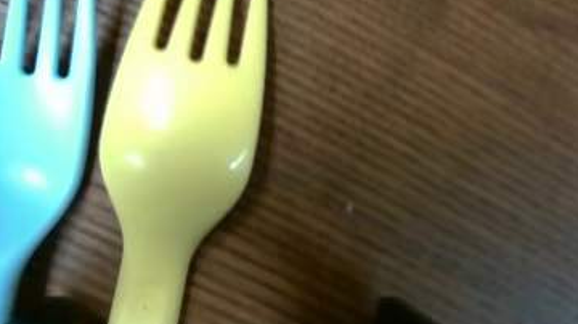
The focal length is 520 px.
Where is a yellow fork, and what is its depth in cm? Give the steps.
Location: (185, 103)
Endpoints: (102, 168), (239, 192)
Span in pixels = √((239 − 102)² + (192 − 168)²) = 139 px
Physical span ≈ 2.4 cm
Distance = focal length × physical span ÷ span in pixels = 520 × 2.4 ÷ 139 = 9.0 cm
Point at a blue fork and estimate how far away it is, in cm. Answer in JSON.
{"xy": [13, 133], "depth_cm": 9.2}
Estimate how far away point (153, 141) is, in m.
0.087
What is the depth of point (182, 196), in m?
0.089
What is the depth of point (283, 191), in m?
0.100
